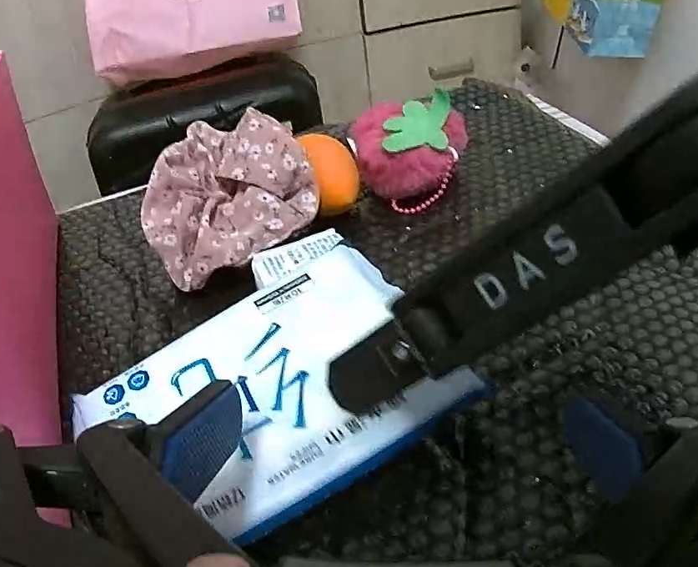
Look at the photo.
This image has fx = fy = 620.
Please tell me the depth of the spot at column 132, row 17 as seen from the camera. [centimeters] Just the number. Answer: 80.8
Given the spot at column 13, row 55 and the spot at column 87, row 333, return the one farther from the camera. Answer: spot at column 13, row 55
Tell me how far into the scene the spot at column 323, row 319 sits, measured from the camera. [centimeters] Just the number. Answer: 20.2
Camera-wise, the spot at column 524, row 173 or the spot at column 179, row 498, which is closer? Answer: spot at column 179, row 498
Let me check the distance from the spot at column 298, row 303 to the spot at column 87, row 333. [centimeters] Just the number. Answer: 12.0
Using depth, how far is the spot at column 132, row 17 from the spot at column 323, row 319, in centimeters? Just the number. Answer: 78.7
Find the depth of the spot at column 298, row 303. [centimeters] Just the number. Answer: 20.9
